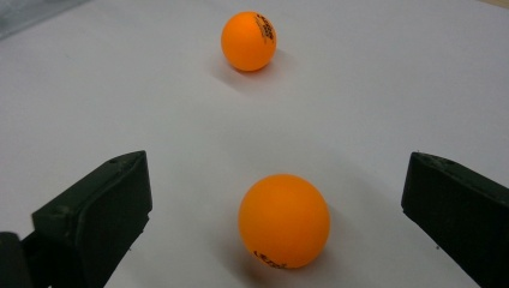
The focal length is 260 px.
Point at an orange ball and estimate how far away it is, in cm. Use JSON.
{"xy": [283, 213], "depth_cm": 9.9}
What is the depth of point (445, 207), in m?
0.075
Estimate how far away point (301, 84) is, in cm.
19.0
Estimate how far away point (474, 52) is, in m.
0.211
